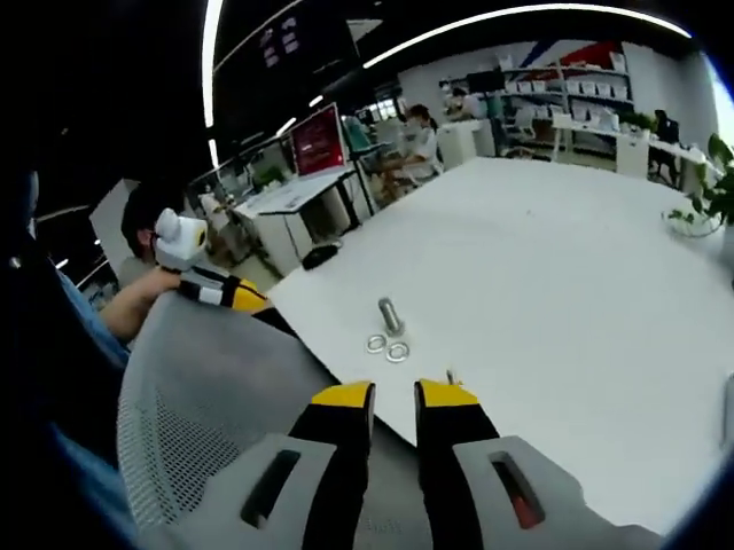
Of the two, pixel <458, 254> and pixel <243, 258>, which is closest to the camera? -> pixel <458, 254>
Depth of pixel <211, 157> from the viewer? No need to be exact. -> approximately 3.8 m
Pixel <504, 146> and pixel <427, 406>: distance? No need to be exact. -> approximately 4.5 m
